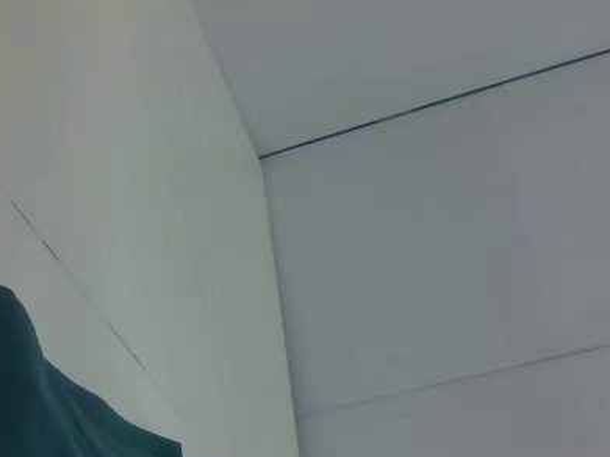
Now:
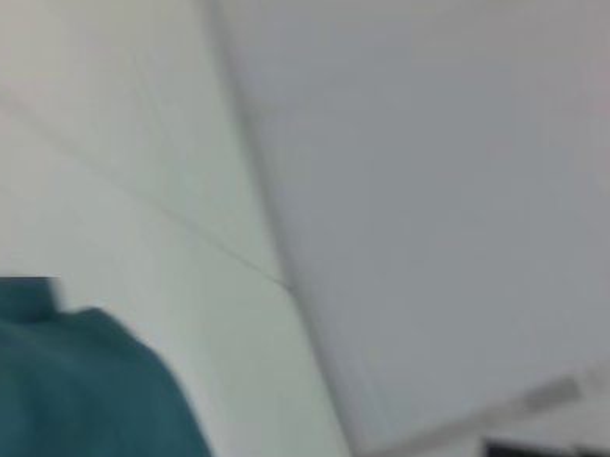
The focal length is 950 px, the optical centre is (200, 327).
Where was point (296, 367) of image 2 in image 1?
out of view
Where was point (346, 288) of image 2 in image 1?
out of view
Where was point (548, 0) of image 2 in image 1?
[602, 392]
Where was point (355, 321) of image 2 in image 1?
out of view
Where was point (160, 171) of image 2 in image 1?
[237, 449]
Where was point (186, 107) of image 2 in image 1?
[265, 398]
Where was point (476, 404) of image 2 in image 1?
out of view
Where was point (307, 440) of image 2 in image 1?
out of view
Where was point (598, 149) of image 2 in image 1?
out of view
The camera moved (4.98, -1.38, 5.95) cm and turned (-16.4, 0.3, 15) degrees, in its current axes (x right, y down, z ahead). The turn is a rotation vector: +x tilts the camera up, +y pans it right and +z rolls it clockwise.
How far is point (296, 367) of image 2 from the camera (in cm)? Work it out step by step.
In image 1: out of view, so can't triangulate
Depth ≈ 80.0 cm
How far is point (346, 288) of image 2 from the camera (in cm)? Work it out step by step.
In image 1: out of view, so can't triangulate
Depth ≈ 87.3 cm
